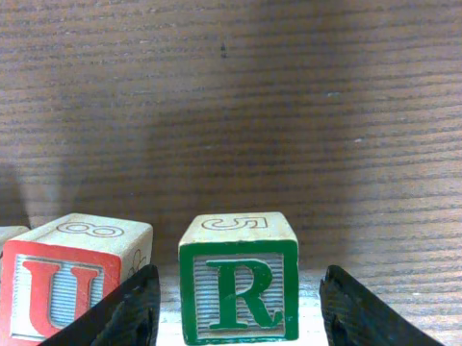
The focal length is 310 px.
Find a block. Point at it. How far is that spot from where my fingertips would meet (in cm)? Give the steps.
Where the fingertips would meet: at (234, 283), depth ≈ 9.5 cm
Block: at (237, 246), depth ≈ 7.7 cm
Ahead = object depth − fingertip depth = 7.7 − 9.5 = -1.8 cm
Right of the fingertips ≈ 0.1 cm
Down from the fingertips ≈ -1.6 cm
Straight-line distance = √(ahead² + right² + down²) = √((-1.8)² + 0.1² + (-1.6)²) = 2.4 cm
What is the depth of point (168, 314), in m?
0.11
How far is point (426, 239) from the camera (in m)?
0.11
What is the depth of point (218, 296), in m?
0.08
